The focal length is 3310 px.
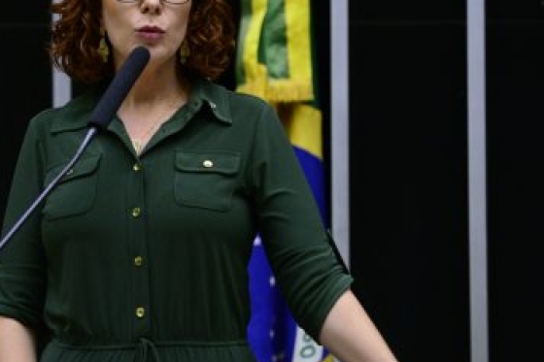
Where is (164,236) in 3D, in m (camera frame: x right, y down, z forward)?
(-0.16, 0.08, 4.98)

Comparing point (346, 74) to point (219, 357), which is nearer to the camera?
point (219, 357)

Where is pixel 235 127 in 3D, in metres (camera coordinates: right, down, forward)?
(-0.06, -0.08, 5.13)

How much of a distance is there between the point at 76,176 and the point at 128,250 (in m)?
0.17

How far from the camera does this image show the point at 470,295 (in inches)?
371

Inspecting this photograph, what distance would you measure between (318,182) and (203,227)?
399 cm

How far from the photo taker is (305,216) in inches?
198

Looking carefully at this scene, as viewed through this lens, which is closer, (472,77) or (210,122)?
(210,122)

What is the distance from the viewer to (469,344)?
31.2 feet

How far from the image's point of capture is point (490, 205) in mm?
9609

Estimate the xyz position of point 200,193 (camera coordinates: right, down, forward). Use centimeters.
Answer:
(-11, 2, 502)

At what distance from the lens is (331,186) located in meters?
9.45

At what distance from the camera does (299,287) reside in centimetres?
491

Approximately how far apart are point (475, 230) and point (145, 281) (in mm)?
4509

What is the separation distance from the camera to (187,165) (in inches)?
199

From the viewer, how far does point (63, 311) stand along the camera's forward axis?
5.01 meters

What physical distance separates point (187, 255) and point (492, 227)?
4667mm

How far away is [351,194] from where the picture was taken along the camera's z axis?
31.6 ft

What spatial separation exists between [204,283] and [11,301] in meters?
0.31

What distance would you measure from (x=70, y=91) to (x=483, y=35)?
1185 millimetres

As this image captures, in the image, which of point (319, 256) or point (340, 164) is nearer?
point (319, 256)
